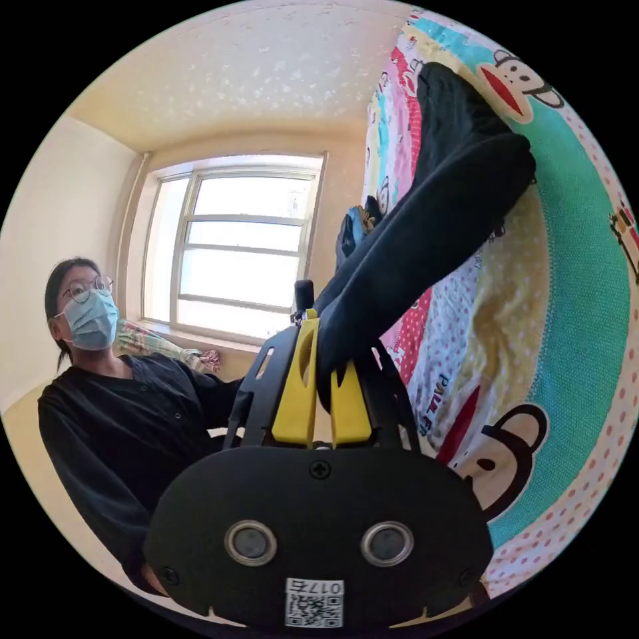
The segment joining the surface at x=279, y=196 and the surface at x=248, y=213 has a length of 0.36 m.
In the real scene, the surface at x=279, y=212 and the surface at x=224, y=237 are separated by 0.61 m, point to point.
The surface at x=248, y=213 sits 1.59 m from the camera.
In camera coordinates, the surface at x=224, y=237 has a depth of 1.61 m.
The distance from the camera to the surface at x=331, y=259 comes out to 1.50 m.
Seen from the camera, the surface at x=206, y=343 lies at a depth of 1.64 m.
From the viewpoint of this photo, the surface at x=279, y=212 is 1.62 m away.
